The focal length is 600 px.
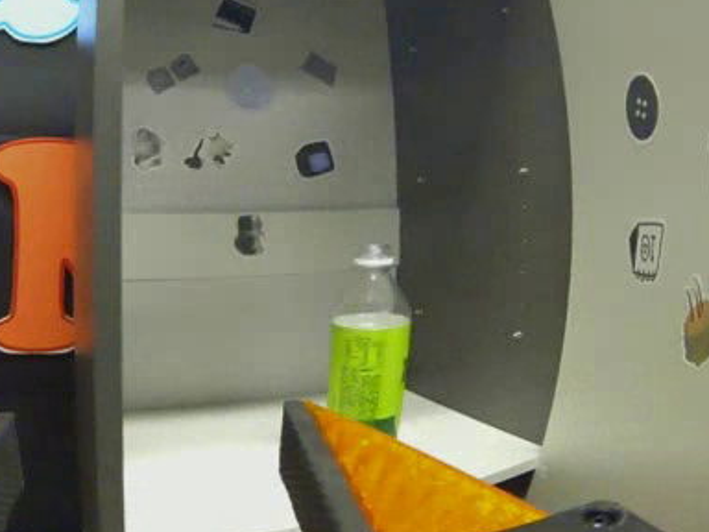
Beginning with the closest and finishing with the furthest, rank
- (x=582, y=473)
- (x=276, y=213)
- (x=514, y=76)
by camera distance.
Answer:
(x=582, y=473) < (x=514, y=76) < (x=276, y=213)

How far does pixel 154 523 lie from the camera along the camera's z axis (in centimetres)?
36.3

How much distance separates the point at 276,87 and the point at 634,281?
45.3cm

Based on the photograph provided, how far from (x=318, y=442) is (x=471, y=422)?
1.589 ft

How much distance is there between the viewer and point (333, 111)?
67.8 cm

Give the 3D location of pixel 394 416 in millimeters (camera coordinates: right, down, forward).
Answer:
(39, 139, 475)

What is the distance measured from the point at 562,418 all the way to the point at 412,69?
464 mm

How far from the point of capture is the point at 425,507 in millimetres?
116

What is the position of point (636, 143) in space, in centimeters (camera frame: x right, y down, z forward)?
(21.7, -8.5, 39.8)

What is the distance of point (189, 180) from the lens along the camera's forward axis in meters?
0.60

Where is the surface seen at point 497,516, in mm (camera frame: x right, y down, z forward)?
(34, 59, 112)

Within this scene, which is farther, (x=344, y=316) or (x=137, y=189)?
(x=137, y=189)

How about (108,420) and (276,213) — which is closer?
(108,420)

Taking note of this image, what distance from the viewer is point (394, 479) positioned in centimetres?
12.8

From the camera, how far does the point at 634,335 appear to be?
412mm

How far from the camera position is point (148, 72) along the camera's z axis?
566mm

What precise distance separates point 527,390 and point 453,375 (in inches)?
4.54

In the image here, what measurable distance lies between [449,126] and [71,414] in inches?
23.49

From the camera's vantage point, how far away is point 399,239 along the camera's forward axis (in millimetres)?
716

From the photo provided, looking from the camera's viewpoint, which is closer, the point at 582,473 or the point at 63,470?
the point at 582,473

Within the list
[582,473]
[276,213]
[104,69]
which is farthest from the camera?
[276,213]

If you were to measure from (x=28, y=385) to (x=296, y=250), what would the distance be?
0.38 meters

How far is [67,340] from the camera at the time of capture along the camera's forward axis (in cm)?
64.8
